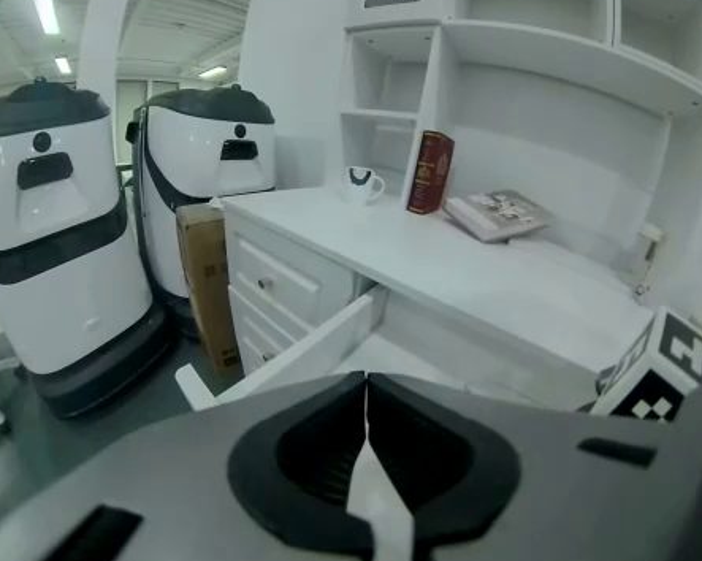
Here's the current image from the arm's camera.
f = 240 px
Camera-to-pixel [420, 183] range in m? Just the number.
0.589
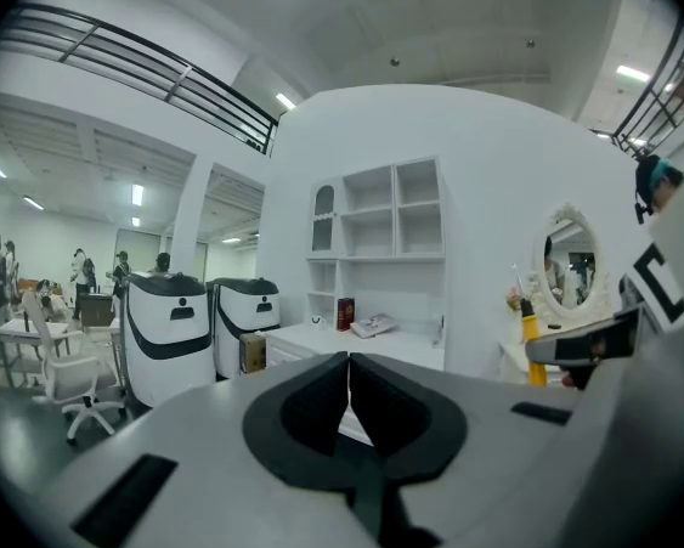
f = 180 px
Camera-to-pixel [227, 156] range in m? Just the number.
1.771
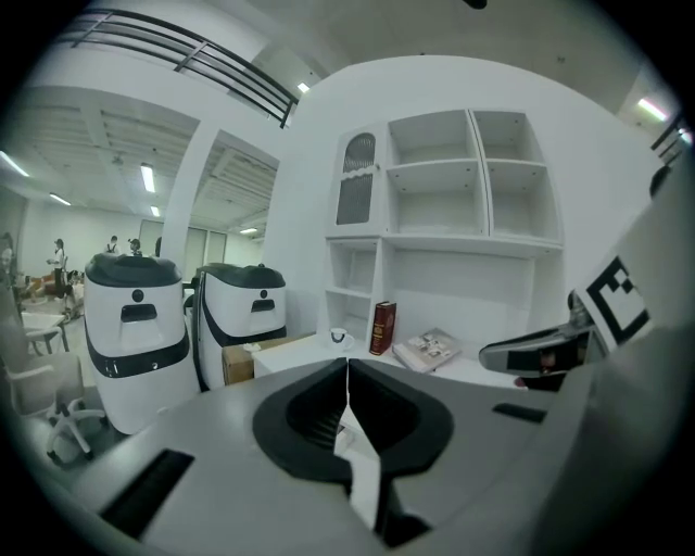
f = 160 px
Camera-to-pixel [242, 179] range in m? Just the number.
2.282
